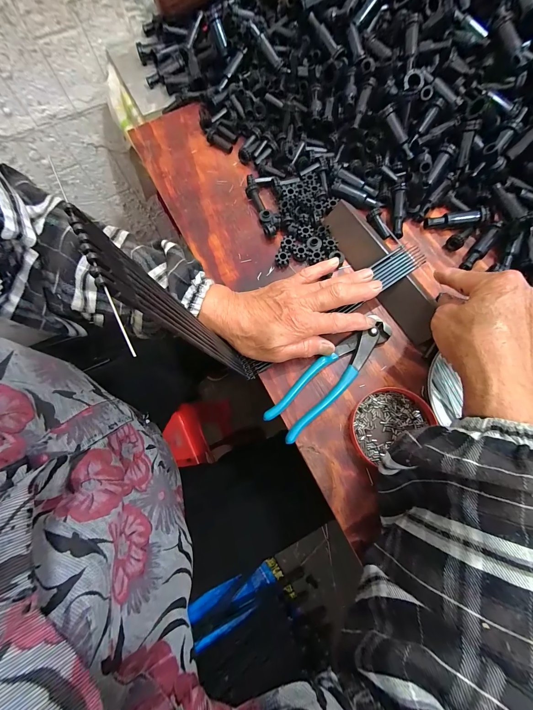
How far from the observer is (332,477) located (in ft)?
0.881

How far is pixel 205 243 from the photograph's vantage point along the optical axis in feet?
1.147

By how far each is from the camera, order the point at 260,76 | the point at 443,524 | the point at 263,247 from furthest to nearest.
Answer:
the point at 260,76 → the point at 263,247 → the point at 443,524

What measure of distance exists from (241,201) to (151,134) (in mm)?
189

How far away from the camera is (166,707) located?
126 millimetres

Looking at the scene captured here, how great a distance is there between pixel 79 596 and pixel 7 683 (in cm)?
3.7

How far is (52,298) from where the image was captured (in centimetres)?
24.2

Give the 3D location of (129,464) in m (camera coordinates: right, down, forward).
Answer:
(-0.123, 0.098, 0.243)

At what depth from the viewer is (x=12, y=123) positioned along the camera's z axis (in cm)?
51.7

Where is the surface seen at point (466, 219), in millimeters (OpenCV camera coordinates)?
(240, -164, 327)

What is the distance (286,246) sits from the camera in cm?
33.0

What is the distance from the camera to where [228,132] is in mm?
389

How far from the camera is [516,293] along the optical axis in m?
0.197

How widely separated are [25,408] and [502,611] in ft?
0.983

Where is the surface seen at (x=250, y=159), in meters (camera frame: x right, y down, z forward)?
(-0.023, -0.271, 0.377)

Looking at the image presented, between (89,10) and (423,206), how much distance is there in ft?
2.063

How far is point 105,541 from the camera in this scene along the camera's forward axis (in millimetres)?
169

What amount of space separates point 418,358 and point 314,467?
0.162 metres

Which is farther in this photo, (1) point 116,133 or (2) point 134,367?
(1) point 116,133

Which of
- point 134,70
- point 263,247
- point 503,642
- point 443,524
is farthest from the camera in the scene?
point 134,70

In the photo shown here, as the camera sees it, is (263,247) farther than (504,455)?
Yes

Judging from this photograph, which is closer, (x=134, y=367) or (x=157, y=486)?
(x=157, y=486)

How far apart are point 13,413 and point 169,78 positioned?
0.546 m
